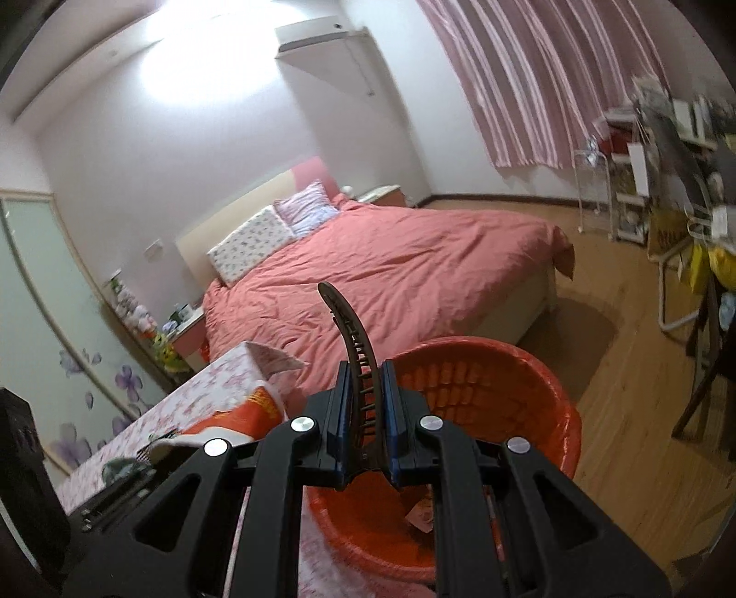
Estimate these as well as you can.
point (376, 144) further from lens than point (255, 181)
Yes
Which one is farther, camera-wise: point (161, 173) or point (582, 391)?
Point (161, 173)
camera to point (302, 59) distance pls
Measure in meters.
Approx. 1.99 m
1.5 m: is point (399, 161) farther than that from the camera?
Yes
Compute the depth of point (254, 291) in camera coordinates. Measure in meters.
Approx. 1.67 m
